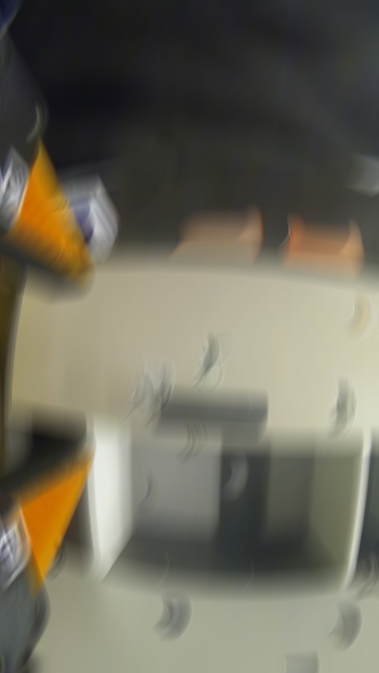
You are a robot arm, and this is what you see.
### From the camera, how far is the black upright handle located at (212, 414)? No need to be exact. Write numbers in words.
Fifteen inches

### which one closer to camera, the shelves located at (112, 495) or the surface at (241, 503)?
The shelves located at (112, 495)

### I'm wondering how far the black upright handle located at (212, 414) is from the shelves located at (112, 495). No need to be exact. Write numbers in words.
Twelve inches

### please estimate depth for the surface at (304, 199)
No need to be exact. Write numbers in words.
Forty-one inches

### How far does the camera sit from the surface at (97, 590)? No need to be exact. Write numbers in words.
Thirteen inches

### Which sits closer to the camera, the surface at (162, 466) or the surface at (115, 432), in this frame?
The surface at (115, 432)

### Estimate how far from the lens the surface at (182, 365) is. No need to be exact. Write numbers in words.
Seventeen inches

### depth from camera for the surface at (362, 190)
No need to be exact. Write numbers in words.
Forty inches

